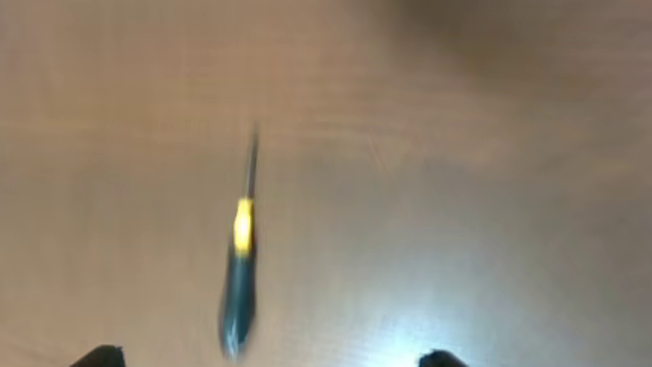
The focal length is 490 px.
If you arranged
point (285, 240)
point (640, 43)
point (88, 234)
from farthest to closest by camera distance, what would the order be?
point (88, 234) → point (285, 240) → point (640, 43)

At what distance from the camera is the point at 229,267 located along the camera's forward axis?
329mm

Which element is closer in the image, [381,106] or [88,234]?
[381,106]

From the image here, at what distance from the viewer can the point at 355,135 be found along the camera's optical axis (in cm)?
31.6

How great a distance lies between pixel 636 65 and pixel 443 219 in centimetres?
12.7

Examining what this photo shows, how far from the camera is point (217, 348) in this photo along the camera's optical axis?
34.2cm

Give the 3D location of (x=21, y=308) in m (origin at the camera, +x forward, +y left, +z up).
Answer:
(0.386, 0.257, -0.106)

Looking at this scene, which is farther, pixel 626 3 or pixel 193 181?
pixel 193 181

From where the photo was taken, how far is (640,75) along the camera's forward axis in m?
0.28

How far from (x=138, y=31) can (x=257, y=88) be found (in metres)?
0.11

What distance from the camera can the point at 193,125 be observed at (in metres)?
0.34

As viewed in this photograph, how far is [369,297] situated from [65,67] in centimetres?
29.0

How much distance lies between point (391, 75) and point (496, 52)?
0.195 feet

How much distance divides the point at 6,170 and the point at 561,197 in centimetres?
41.2

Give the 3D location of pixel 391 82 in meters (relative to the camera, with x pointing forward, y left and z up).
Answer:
(0.310, -0.039, 0.062)

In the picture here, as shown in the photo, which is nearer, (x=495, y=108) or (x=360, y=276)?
(x=495, y=108)

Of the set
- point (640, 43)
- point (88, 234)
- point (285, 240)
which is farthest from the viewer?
point (88, 234)

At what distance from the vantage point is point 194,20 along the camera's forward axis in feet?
1.12

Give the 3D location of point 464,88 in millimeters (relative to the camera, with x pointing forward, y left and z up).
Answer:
(300, -80, 55)

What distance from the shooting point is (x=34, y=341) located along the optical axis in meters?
0.38

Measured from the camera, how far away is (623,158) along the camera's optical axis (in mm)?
281

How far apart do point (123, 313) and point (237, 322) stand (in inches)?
4.11

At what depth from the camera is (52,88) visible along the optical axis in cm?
37.5
